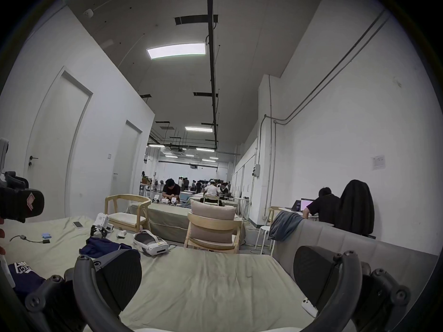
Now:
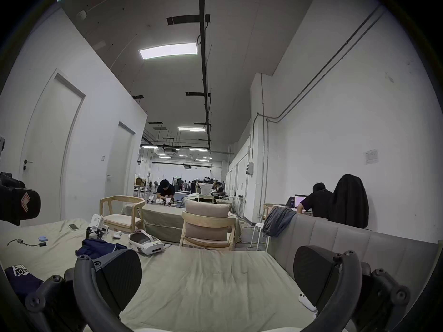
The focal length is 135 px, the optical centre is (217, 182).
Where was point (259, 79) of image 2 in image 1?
[266, 80]
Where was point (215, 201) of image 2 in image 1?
[221, 202]
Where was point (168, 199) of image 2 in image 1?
[173, 199]
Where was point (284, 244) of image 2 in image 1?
[290, 249]
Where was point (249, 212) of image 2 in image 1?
[254, 214]
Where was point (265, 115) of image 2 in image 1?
[273, 117]
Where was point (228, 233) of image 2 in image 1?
[233, 236]
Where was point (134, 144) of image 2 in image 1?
[141, 143]
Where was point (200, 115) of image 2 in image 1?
[207, 115]
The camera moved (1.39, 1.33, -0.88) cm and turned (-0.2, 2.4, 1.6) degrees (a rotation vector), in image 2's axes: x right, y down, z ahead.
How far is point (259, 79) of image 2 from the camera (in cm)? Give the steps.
Same point in image 1: (266, 80)
Lens distortion: too large to triangulate
Estimated depth ~ 396.9 cm
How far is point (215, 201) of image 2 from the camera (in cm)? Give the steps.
Same point in image 1: (221, 202)
Lens distortion: small
Without the rotation = (221, 202) rotated by (0.2, -2.4, -1.6) degrees = (216, 201)
Shift in x = 216 - 215 = 1 px, too small to triangulate
Estimated depth ~ 541.2 cm
